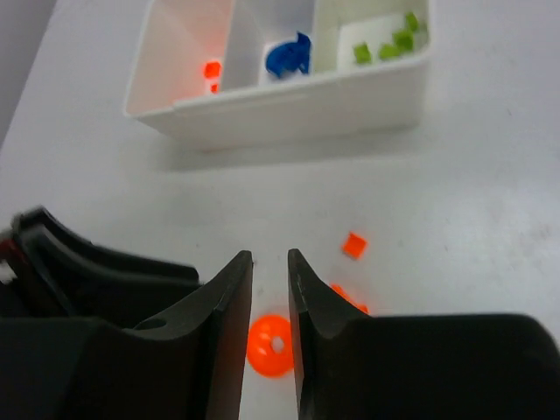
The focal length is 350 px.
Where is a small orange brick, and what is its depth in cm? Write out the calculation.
Position in the image: (354, 245)
Endpoints: (350, 255), (359, 236)
Apparent size = sqrt((359 - 350)**2 + (255 - 236)**2) = 21 px
Actual size ~ 1.7 cm
Depth = focal length * actual size / apparent size = 350 * 1.7 / 21 = 28.3 cm
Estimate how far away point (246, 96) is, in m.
0.255
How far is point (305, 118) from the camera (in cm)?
28.6
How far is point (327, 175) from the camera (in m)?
0.313
